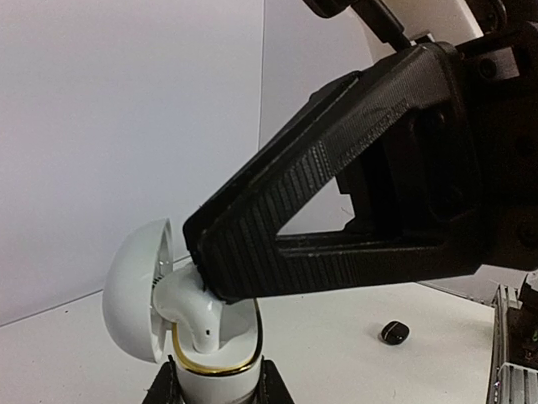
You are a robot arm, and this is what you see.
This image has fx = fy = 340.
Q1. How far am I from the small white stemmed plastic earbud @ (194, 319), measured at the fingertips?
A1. 36 millimetres

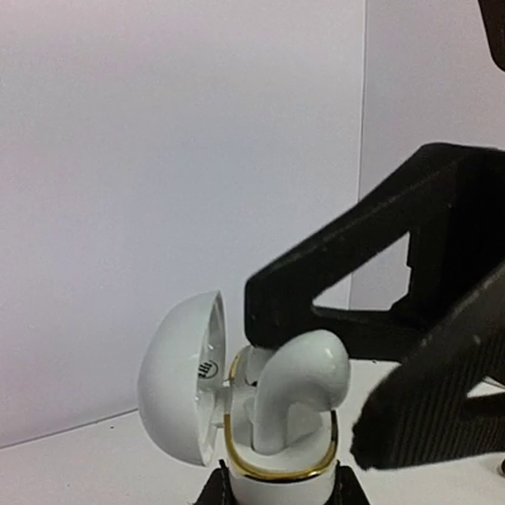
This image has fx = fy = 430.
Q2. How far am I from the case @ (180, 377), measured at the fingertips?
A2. 42 millimetres

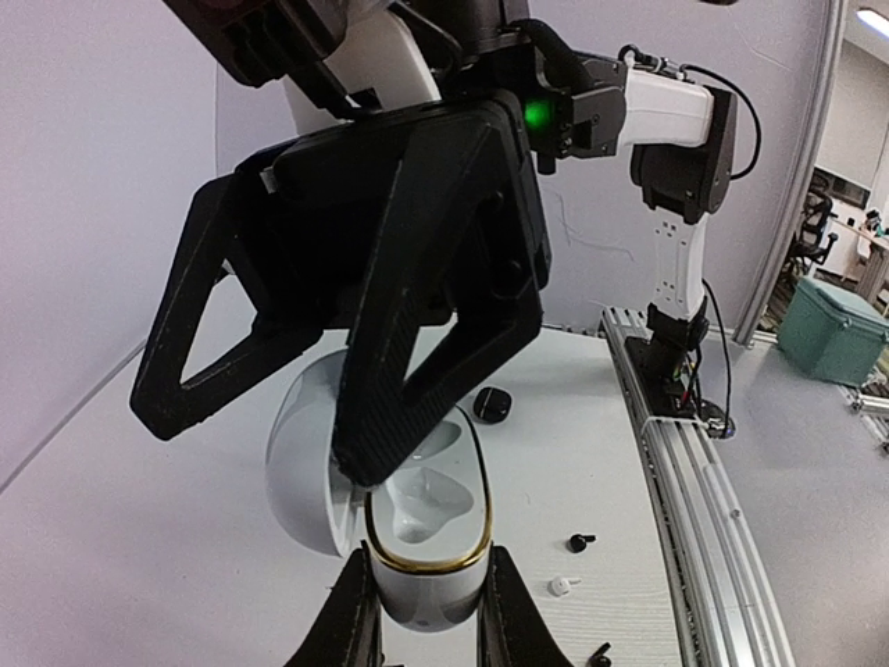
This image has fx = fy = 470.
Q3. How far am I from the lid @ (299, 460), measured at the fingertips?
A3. 39 millimetres

